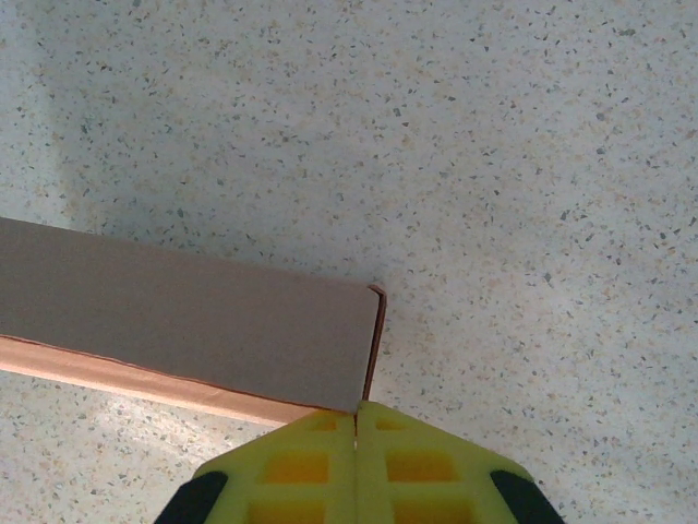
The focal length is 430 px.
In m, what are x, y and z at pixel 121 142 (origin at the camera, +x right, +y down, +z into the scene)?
(-0.123, -0.067, 0.228)

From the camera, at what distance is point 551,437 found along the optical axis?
0.681 feet

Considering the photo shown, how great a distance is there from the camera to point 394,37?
21.9 centimetres

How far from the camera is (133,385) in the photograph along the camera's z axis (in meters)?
0.107

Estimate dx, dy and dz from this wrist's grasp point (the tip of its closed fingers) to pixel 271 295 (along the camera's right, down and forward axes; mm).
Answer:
(-23, -27, 22)

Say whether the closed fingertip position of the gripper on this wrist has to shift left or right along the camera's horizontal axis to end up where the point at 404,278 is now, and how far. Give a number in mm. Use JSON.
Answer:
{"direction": "right", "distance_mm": 25}

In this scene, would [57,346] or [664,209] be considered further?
[664,209]

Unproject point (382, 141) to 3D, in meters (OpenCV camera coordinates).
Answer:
(0.016, -0.064, 0.218)

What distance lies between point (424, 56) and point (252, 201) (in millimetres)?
116

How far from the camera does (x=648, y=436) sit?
0.670ft

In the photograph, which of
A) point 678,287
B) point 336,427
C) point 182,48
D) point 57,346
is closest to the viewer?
point 336,427

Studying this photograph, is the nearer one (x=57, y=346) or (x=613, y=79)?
(x=57, y=346)

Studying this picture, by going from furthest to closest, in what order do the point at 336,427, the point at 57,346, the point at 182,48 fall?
the point at 182,48, the point at 57,346, the point at 336,427

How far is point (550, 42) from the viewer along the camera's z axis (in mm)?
214

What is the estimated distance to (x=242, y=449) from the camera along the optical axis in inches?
2.77

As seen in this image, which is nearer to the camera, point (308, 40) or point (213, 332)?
point (213, 332)

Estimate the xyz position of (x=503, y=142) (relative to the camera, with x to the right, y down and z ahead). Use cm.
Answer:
(7.7, -6.2, 21.4)

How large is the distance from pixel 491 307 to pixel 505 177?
0.065 meters

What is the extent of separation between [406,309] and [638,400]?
0.395ft

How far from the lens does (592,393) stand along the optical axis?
0.678 ft

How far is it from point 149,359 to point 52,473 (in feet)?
0.629

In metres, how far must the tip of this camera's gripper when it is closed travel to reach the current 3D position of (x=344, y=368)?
0.012

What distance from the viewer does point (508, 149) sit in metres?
0.213

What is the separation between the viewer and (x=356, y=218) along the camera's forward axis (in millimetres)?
218

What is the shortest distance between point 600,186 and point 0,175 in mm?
317

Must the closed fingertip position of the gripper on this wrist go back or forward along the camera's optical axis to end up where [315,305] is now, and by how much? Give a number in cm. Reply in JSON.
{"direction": "forward", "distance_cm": 2.0}

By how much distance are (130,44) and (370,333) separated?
0.223m
